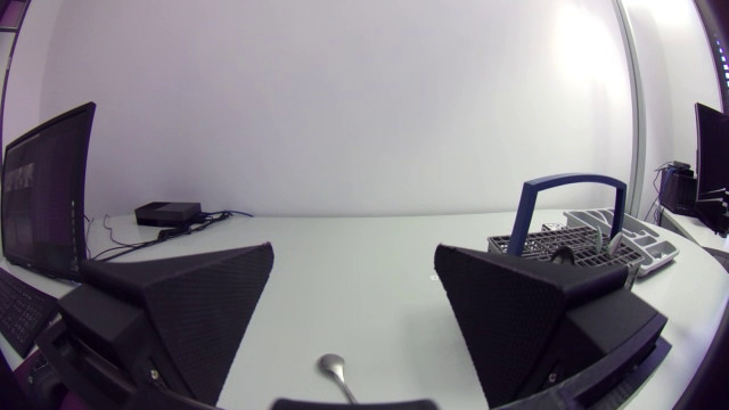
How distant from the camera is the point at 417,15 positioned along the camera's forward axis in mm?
680

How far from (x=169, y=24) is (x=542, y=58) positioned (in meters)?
1.441

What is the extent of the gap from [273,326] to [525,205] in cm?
34.9

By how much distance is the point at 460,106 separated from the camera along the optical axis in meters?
0.745

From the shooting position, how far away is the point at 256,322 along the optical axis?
12.35 inches

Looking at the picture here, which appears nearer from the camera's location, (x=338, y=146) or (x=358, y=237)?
(x=358, y=237)

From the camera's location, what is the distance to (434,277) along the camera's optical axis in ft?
1.429

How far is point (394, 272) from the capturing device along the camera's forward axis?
0.461m

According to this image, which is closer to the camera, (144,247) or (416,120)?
(144,247)

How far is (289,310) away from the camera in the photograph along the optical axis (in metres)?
0.349

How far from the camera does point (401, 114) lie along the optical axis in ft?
2.467

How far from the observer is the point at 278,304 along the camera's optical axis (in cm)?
36.3

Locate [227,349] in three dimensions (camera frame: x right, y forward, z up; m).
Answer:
(-0.039, 0.061, -0.050)

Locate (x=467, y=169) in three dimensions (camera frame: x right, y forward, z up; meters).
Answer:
(0.372, 0.787, 0.055)

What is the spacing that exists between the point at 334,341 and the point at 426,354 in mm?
117

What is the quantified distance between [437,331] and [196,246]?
0.572 metres

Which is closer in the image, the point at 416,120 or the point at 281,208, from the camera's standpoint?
the point at 416,120

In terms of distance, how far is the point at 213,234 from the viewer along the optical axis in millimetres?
646

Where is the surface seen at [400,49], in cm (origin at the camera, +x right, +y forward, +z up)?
(14.3, 70.7, 41.9)

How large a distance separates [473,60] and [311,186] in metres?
0.671

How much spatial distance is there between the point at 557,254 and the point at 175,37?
1.188 m
